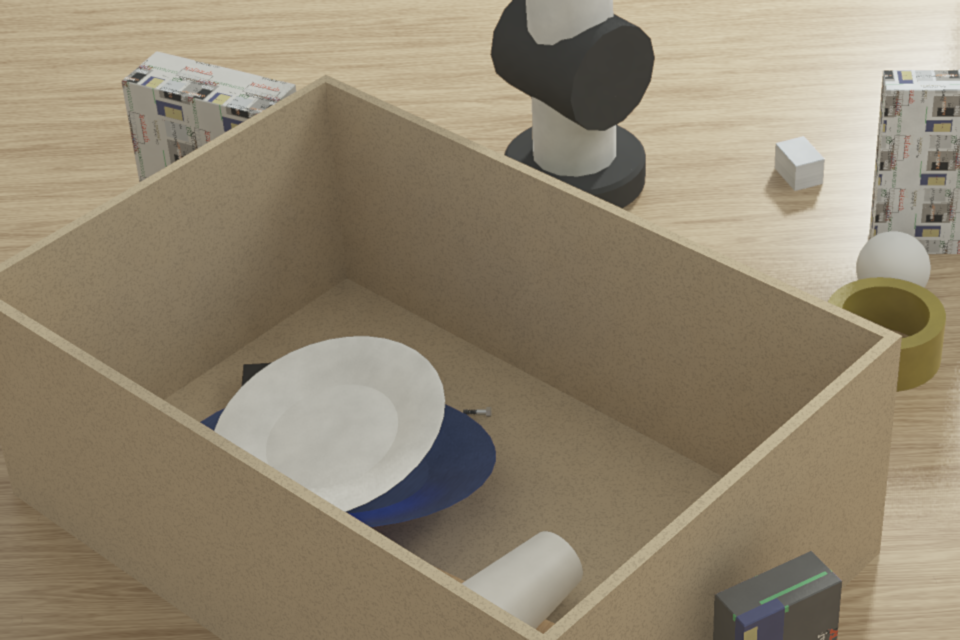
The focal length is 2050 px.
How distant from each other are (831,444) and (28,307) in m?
0.648

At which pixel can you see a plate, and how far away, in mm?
(340,416), 1645 mm

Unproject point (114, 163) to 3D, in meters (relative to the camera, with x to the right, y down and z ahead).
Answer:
(-0.380, -0.163, 2.133)

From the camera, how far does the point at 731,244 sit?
196.9cm

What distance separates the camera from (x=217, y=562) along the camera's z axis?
1.529m

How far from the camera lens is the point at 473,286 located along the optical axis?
181.6cm

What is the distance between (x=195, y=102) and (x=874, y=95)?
75.2 centimetres

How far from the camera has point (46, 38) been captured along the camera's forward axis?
2.346 metres

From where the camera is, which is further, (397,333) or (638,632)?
(397,333)

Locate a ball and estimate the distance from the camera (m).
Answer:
[894, 258], 1.840 m

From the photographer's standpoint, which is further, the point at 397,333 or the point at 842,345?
the point at 397,333

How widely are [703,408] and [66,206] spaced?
74.2 cm

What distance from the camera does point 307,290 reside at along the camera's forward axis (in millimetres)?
1912

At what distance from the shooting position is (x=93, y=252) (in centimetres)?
168.2

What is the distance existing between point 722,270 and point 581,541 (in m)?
0.251

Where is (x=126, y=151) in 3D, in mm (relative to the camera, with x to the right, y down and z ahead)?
(-370, -176, 2150)

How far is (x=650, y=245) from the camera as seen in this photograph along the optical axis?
5.332ft

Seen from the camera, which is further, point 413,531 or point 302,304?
point 302,304

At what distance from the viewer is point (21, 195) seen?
209.4 centimetres
